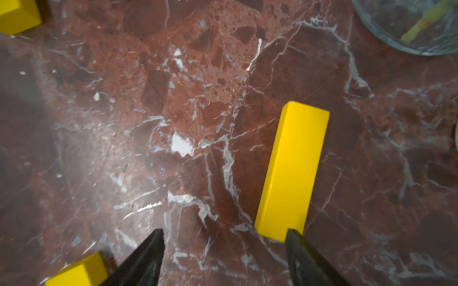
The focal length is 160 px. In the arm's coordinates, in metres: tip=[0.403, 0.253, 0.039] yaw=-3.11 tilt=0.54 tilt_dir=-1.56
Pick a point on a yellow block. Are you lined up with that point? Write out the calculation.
Yellow block: at (292, 170)
Going straight down, the gripper lands at: (225, 216)
Error right in the image ≈ 0.046 m
Error up in the image ≈ 0.034 m
Image right, in the arm's axes = (cos(yaw), sin(yaw)) = (cos(-3.11), sin(-3.11)) = (-1.000, -0.032)
Image up, in the arm's axes = (-sin(yaw), cos(yaw)) = (0.032, -1.000)
Move = error right × image right + error up × image up = 0.046 × (-1.000, -0.032) + 0.034 × (0.032, -1.000) = (-0.045, -0.035) m
New position = tip + move = (0.403, 0.253) + (-0.045, -0.035) = (0.358, 0.218) m
Distance to move = √((-0.045)² + (-0.035)²) = 0.057 m
Lined up (within 0.02 m)? 0.057 ≥ 0.02, so no
